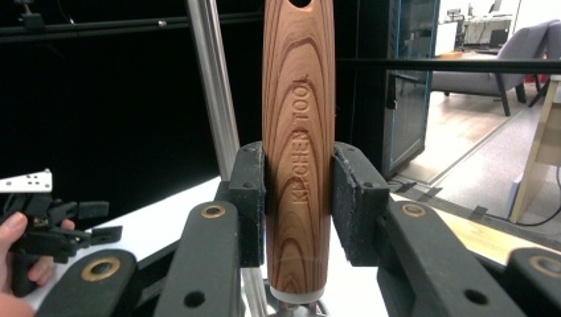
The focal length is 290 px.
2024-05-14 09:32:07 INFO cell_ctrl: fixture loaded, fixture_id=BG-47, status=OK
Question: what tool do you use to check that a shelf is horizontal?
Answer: a spirit level

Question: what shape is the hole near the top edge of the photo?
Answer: It's rounded, though the top of it is cut off by the frame.

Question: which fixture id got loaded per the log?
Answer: BG-47

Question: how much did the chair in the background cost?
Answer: Can't tell the chair's price from a photo.

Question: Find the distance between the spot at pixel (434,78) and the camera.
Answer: 2842 mm

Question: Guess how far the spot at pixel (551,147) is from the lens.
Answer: 1147 mm

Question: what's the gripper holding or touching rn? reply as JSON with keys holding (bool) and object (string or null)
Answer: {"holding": true, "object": "wood-grain handle of a kitchen tool"}

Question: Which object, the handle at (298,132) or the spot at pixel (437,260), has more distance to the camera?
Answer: the handle at (298,132)

